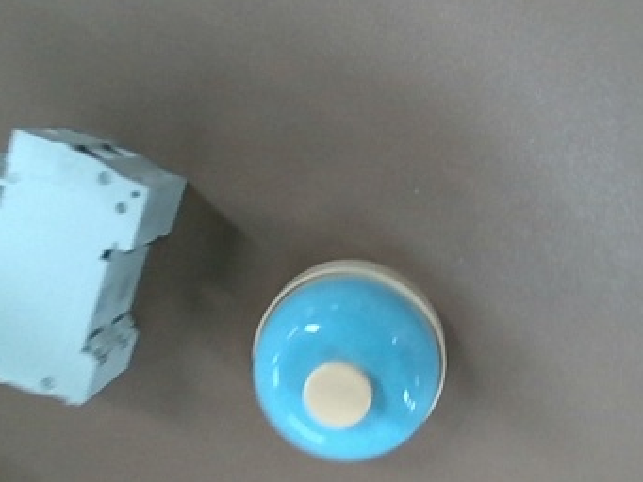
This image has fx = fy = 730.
point (270,100) camera range ... 239 millimetres.
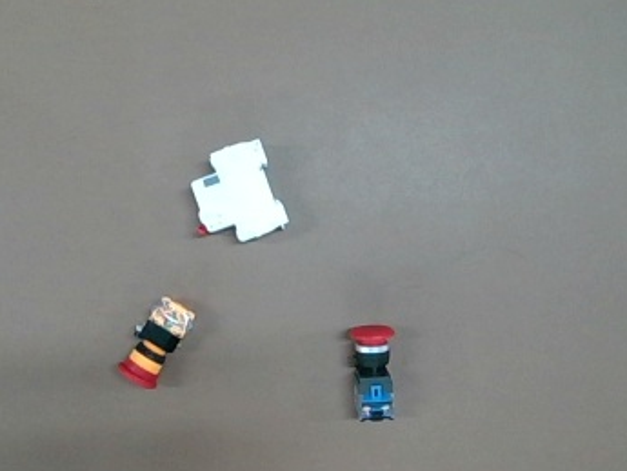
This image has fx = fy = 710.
point (251,415) camera range ... 618 millimetres.
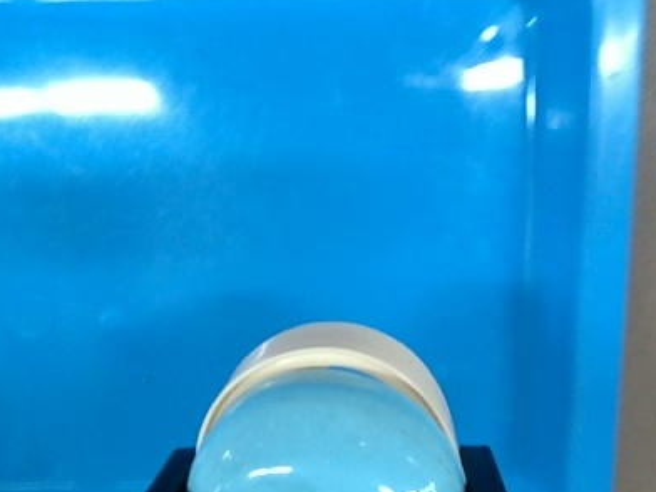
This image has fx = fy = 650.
point (20,320) camera range ... 237 millimetres.
